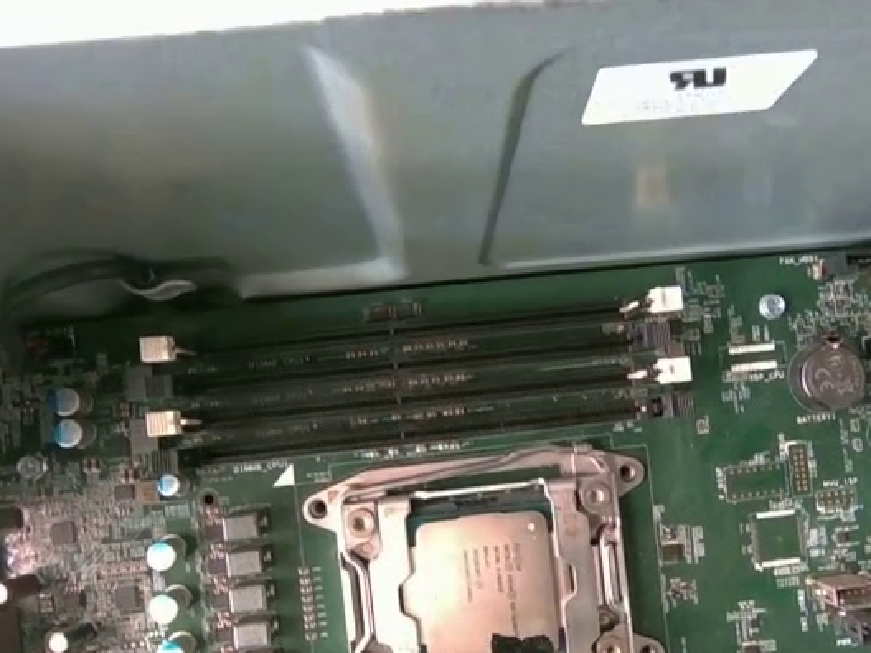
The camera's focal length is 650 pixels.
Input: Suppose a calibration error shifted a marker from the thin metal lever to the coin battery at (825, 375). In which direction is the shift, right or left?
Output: right
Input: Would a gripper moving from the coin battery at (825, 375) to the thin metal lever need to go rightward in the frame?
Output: no
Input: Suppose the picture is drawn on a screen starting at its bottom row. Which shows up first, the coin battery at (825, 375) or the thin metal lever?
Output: the thin metal lever
